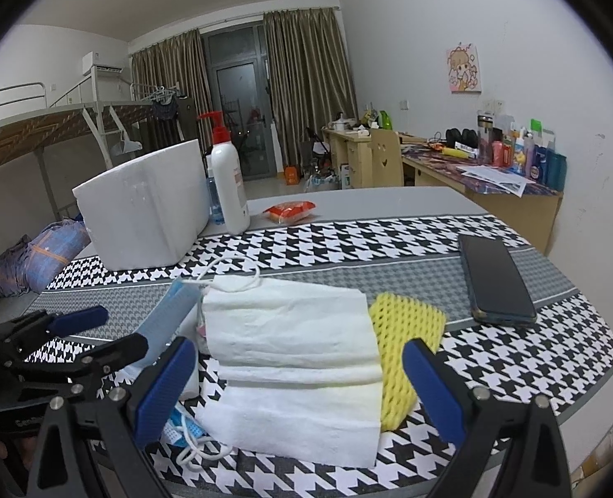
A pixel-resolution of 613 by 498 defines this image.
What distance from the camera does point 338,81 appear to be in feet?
10.185

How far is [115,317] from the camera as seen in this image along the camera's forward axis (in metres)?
0.239

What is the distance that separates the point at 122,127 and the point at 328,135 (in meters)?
2.299

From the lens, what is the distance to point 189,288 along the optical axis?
184 millimetres

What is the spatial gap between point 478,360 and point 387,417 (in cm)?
9.6

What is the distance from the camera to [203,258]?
0.343 m

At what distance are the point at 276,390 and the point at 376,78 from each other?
301.1cm

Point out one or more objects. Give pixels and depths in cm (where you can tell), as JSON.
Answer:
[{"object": "yellow foam net sleeve", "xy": [405, 337]}, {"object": "houndstooth tablecloth", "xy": [504, 370], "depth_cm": 13.9}, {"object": "folded white towel", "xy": [298, 370], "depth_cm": 14.8}]

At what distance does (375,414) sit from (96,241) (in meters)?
0.439

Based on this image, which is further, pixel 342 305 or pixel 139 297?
pixel 139 297

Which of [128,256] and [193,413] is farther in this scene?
[128,256]

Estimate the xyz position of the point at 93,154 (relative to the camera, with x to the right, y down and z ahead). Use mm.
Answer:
(-2600, -1243, 2142)

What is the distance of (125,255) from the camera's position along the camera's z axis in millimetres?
322

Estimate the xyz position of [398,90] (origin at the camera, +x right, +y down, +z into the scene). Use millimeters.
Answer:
(839, -1448, 1872)

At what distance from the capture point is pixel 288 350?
0.150 meters

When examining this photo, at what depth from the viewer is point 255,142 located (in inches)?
143.55

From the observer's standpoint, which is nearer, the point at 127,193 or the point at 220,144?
the point at 127,193

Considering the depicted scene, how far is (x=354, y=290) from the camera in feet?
0.593
